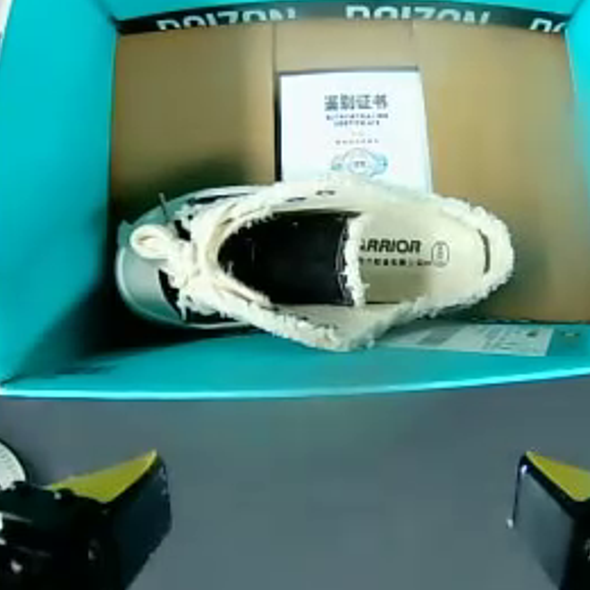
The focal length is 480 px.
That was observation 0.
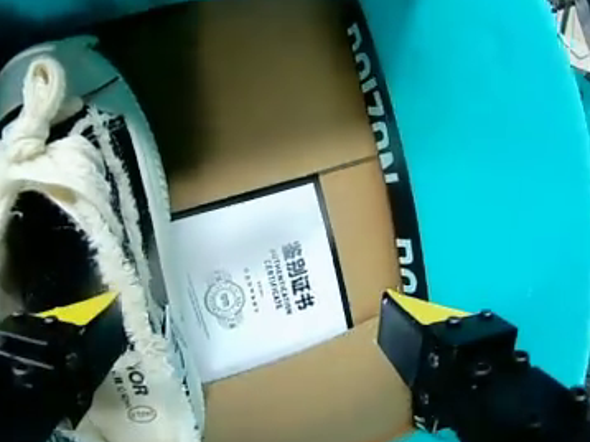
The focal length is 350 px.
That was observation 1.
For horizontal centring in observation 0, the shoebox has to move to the right.
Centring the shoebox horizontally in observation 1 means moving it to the left.
